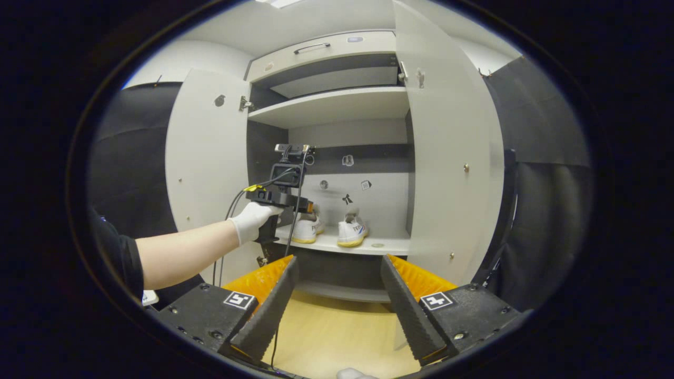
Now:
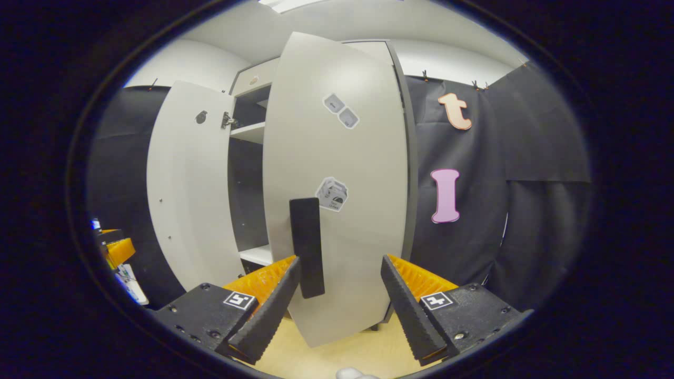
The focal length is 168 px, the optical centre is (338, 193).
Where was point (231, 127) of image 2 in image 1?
[249, 110]
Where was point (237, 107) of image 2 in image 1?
[253, 91]
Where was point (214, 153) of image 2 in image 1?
[233, 134]
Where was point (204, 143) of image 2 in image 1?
[223, 125]
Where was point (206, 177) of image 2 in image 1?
[226, 156]
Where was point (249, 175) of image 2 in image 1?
[267, 156]
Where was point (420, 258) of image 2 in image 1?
hidden
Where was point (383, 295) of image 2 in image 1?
hidden
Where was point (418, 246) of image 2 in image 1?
hidden
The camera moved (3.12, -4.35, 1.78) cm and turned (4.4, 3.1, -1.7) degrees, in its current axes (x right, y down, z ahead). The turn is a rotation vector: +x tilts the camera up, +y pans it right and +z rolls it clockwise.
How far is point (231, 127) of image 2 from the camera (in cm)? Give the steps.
Same point in image 1: (249, 110)
Lens distortion: too large to triangulate
Estimated depth ≈ 41.2 cm
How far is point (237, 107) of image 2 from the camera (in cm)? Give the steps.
Same point in image 1: (253, 91)
Lens distortion: too large to triangulate
Estimated depth ≈ 41.0 cm
